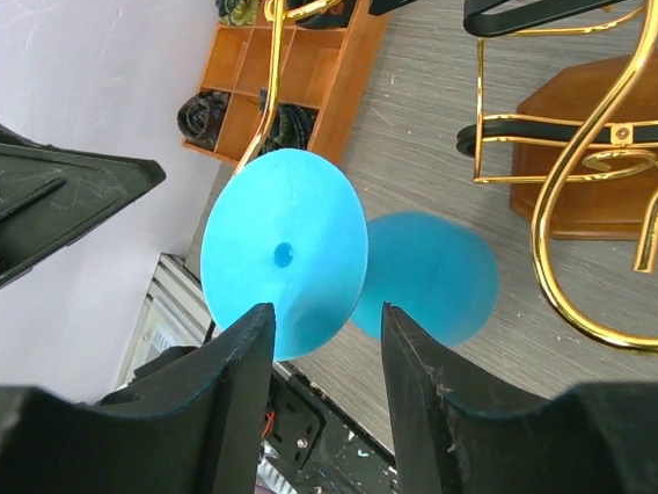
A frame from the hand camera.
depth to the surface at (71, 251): 0.644 m.
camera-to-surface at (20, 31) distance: 0.511 m.
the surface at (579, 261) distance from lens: 0.345 m.
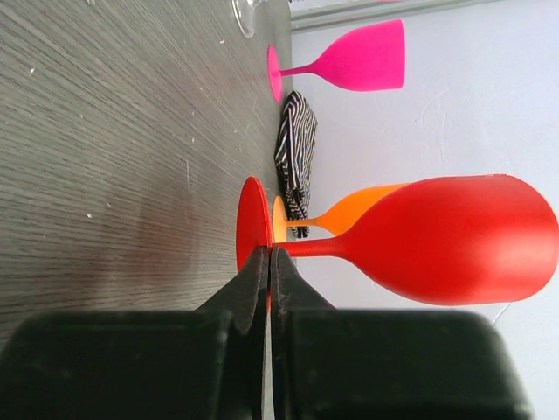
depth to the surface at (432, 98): 0.619 m.
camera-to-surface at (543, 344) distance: 0.512 m.
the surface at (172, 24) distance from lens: 0.200 m.
